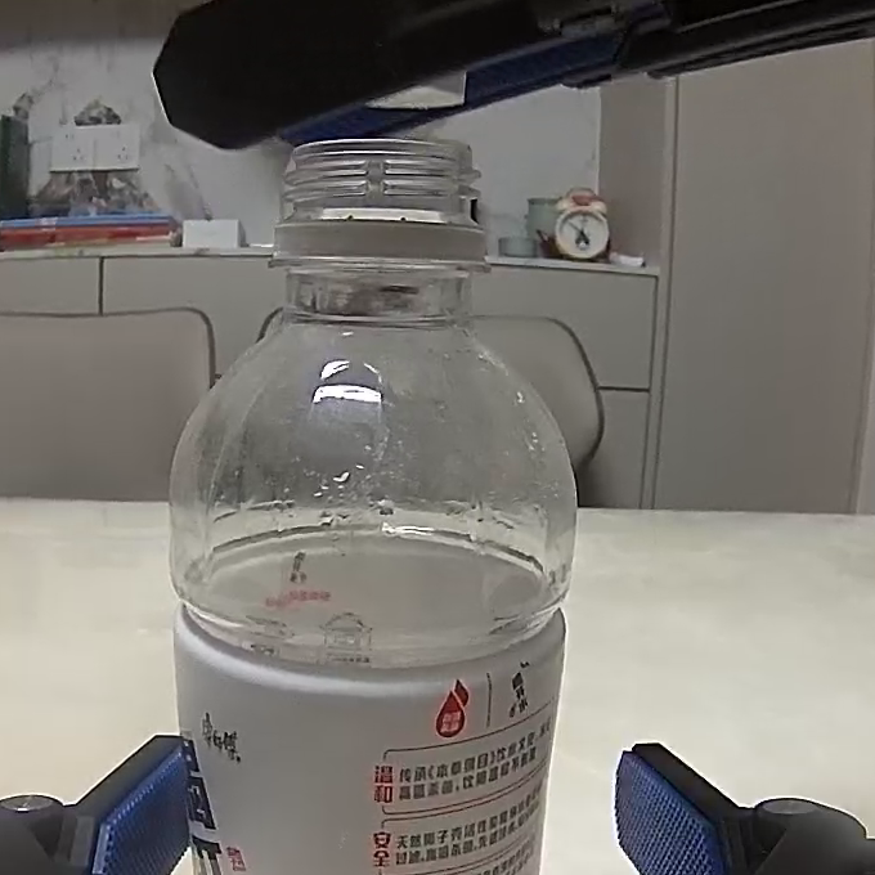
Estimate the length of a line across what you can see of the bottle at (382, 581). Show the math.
True span ≈ 5.2 cm
Opposite edges: (174, 581), (566, 581)
Span in pixels = 566 - 174 = 392 px
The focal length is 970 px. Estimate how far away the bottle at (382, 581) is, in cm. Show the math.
Depth = focal length · true span / span in pixels = 970 · 5.2 / 392 = 12.9 cm
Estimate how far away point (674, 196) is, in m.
1.373
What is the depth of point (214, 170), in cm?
162.7
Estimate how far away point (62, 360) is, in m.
1.179
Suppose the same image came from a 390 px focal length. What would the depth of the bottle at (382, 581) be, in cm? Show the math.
Depth = focal length · true span / span in pixels = 390 · 5.2 / 392 = 5.2 cm
